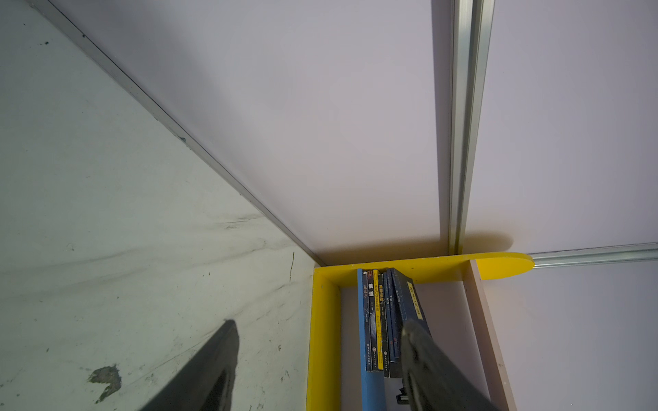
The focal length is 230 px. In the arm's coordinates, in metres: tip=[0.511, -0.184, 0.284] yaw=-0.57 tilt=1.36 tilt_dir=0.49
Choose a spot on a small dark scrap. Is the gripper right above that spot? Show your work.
Small dark scrap: at (104, 375)
Where the gripper would land: (13, 349)
Gap right in the image ≈ 0.071 m
Gap up in the image ≈ -0.020 m
Image right, in the arm's axes = (cos(yaw), sin(yaw)) = (cos(-0.57), sin(-0.57)) = (0.842, -0.540)
Image up, in the arm's axes = (-sin(yaw), cos(yaw)) = (0.540, 0.842)
Move = gap right × image right + gap up × image up = 0.071 × (0.842, -0.540) + (-0.020) × (0.540, 0.842) = (0.049, -0.055) m
Goal = tip + move = (0.511, -0.184) + (0.049, -0.055) = (0.560, -0.239) m
Length of the move = √(0.049² + (-0.055)²) = 0.074 m
Lined up (within 0.02 m)? 0.074 ≥ 0.02, so no
